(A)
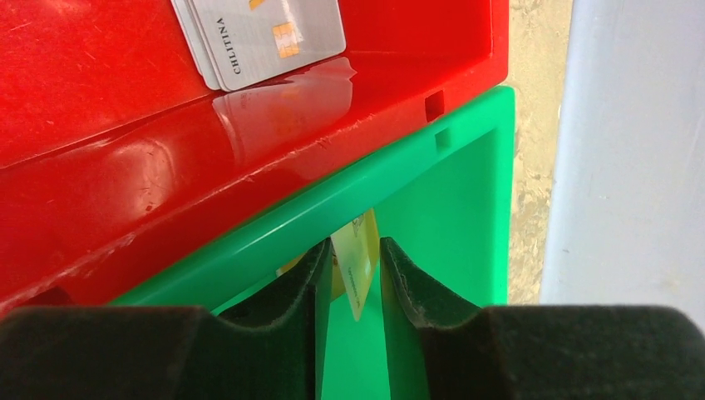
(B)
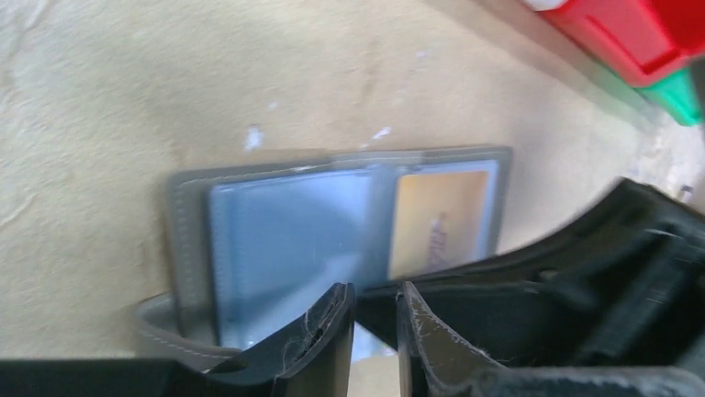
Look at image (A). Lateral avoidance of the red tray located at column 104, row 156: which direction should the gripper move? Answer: right
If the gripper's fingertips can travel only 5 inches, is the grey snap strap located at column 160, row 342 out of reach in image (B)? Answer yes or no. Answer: no
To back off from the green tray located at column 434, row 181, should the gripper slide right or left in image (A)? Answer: left
